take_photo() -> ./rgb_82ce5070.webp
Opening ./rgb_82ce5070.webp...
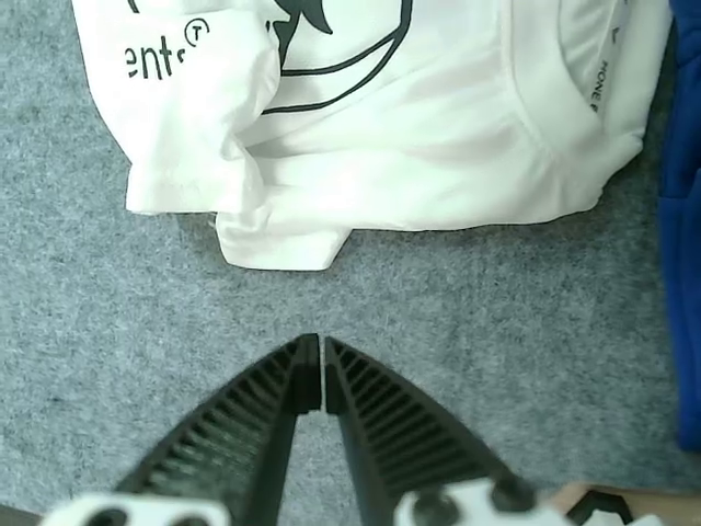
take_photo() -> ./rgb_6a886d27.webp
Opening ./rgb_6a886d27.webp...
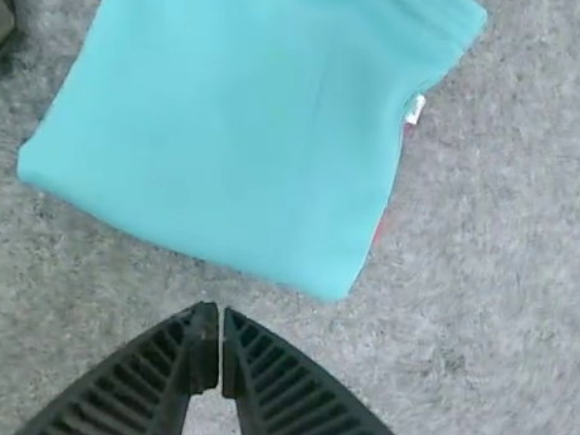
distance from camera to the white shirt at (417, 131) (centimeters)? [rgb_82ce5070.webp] 19.9
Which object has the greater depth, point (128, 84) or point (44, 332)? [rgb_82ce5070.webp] point (44, 332)
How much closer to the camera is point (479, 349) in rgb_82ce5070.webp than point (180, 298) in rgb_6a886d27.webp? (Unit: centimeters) 6.0
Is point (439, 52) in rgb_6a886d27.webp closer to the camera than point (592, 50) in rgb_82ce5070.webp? Nope
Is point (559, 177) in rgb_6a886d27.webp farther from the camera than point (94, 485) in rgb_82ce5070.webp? Yep
